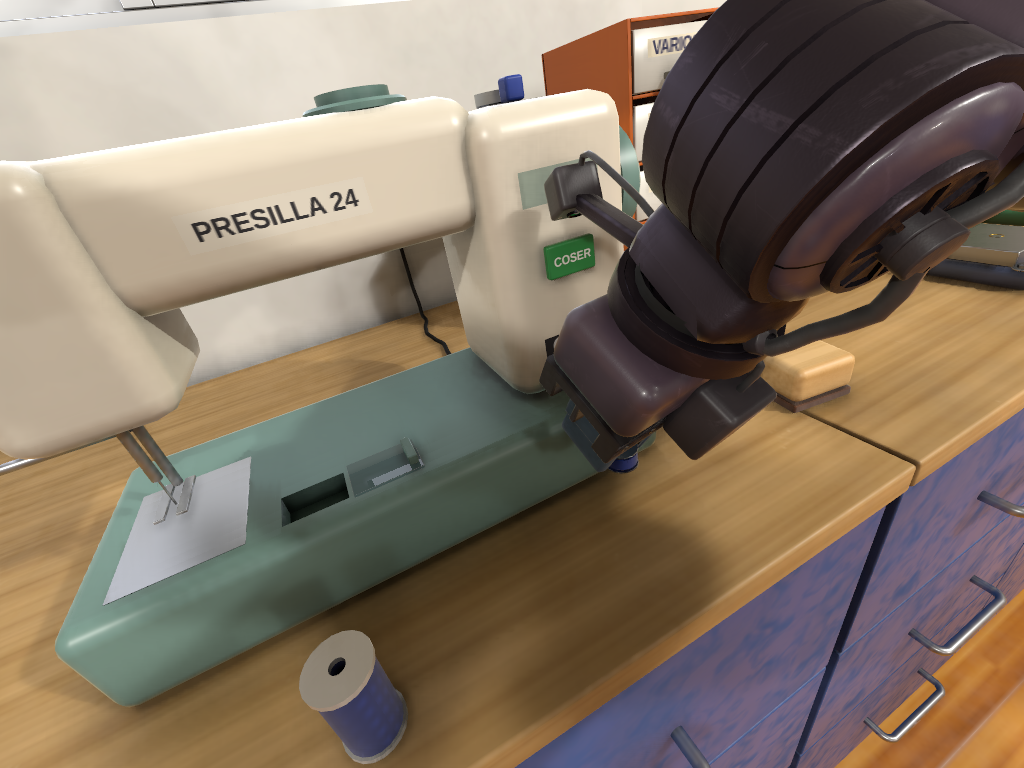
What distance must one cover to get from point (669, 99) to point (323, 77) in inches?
25.03

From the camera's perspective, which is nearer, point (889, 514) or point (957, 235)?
point (957, 235)

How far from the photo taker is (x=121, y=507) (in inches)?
11.96

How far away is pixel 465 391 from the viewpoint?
1.185 feet

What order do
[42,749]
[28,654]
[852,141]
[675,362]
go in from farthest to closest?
[28,654] > [42,749] > [675,362] > [852,141]

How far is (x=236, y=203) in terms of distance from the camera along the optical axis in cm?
21.4

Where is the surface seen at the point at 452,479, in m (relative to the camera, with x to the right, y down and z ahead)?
(-0.038, 0.061, 0.285)

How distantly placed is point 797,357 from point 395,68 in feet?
2.060

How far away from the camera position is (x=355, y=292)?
0.710 m

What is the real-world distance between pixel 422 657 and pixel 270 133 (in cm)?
28.8

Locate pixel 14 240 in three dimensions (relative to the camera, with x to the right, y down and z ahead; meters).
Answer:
(-0.201, -0.058, 0.179)

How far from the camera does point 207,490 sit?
0.303 meters

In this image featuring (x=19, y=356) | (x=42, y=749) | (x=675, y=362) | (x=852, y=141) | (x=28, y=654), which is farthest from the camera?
(x=28, y=654)

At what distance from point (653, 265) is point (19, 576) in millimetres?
537

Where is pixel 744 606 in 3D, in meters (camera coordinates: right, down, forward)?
(0.150, 0.144, 0.287)

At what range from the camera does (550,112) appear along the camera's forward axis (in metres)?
0.251

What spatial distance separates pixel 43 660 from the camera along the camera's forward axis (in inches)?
11.48

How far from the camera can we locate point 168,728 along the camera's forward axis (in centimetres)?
24.2

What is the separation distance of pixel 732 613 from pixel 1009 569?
0.857 m

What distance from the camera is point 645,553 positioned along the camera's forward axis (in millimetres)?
286

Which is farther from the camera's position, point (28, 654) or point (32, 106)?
point (32, 106)

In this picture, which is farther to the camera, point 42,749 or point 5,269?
point 42,749
